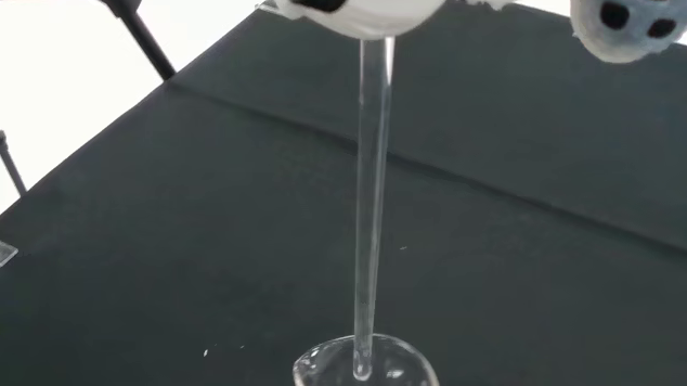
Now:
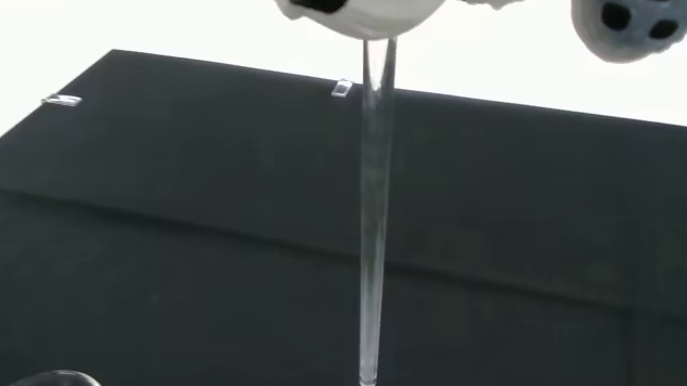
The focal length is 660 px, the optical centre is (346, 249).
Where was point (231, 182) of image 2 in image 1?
[471, 125]
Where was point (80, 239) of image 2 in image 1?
[315, 169]
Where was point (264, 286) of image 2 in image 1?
[526, 253]
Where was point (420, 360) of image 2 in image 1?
out of view
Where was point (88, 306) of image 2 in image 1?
[332, 247]
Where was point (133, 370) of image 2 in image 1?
[391, 328]
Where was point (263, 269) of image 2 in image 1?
[522, 232]
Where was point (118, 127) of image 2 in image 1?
[340, 47]
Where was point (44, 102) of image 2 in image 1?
[258, 10]
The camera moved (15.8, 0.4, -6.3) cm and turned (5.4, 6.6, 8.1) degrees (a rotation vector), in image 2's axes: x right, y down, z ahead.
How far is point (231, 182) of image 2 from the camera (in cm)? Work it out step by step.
Match in image 1: (471, 125)
Lens distortion: small
Without the rotation = (471, 125) rotated by (-5.4, -6.6, -8.1) degrees = (379, 179)
Shift in x = 379 - 231 = 148 px
Pixels from centre = 379 - 346 = 33 px
Depth = (focal length * move right - pixels from centre * move ahead) / shift = (660 * 15.8 - 33 * (-6.3)) / 148 = (10428 - (-207.9)) / 148 = 10635.9 / 148 = 71.9 cm
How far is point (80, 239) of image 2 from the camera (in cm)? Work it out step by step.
Match in image 1: (315, 169)
Lens distortion: small
Without the rotation = (315, 169) rotated by (-5.4, -6.6, -8.1) degrees = (232, 241)
Shift in x = 232 - 80 = 152 px
Pixels from centre = 232 - 346 = -114 px
Depth = (focal length * move right - pixels from centre * move ahead) / shift = (660 * 15.8 - (-114) * (-6.3)) / 152 = (10428 - 718.2) / 152 = 9709.8 / 152 = 63.9 cm
